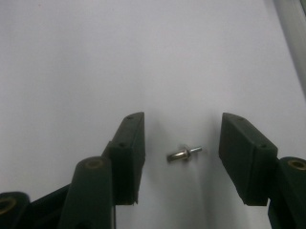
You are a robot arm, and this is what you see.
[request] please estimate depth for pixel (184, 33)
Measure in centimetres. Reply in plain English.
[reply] That's 12.3 cm.
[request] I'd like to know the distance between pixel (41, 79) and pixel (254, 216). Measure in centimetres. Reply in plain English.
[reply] Around 13.7 cm.
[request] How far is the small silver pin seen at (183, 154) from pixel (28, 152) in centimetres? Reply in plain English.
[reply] Estimated: 8.3 cm.
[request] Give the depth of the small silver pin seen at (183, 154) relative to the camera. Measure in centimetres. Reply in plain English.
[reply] It's roughly 10.7 cm from the lens.
